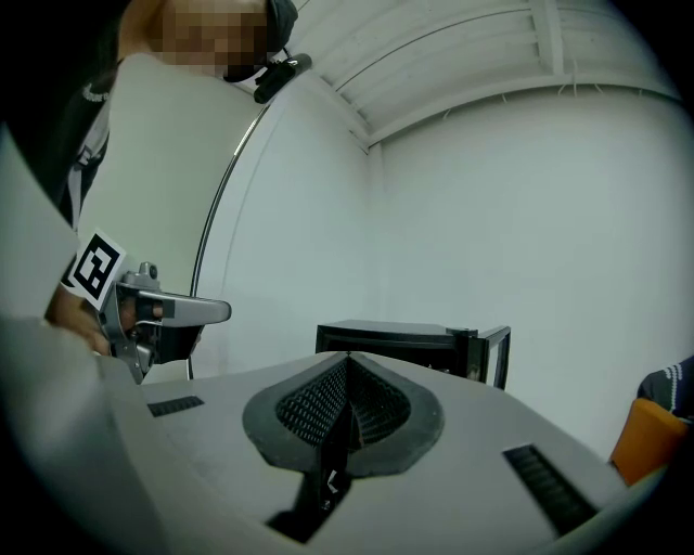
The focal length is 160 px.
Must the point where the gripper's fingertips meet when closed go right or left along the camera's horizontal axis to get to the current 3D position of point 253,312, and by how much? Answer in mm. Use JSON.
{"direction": "left", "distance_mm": 397}

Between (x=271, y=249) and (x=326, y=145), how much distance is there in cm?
95.4

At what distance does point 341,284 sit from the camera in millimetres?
1033

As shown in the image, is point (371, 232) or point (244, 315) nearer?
point (244, 315)

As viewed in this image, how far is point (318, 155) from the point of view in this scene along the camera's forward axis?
3.207 feet

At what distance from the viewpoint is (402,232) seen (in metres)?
1.171

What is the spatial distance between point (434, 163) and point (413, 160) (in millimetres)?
195

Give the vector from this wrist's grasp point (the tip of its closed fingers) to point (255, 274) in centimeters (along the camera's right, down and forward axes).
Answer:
(-39.6, -5.9, 54.7)

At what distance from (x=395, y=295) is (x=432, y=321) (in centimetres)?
30.6

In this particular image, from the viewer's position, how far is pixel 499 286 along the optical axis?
28.46 inches

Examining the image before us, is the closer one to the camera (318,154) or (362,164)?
(318,154)

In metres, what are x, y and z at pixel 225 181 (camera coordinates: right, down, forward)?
(-0.683, -0.524, 0.704)

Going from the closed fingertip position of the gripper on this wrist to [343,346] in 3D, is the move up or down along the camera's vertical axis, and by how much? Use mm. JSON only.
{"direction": "down", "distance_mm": 131}

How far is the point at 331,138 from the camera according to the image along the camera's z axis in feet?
3.595

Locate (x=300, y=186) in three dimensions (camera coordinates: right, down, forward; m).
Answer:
(-0.275, -0.518, 0.861)

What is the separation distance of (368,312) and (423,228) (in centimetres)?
72.7

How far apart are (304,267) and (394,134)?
66.16 inches

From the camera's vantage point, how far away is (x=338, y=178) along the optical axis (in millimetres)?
1111

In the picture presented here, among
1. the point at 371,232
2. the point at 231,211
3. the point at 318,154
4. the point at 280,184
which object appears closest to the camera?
the point at 231,211

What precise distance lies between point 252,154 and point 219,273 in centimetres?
61.5

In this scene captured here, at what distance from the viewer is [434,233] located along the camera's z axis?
40.09 inches

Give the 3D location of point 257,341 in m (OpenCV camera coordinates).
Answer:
(-0.391, 0.284, 0.625)

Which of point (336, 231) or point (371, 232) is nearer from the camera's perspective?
point (336, 231)

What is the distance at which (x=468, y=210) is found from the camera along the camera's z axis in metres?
0.878

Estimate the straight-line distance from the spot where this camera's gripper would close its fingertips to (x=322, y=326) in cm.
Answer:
32.8

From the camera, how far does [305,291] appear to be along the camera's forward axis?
834 mm

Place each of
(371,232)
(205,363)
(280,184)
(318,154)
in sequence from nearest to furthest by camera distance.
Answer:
(205,363), (280,184), (318,154), (371,232)
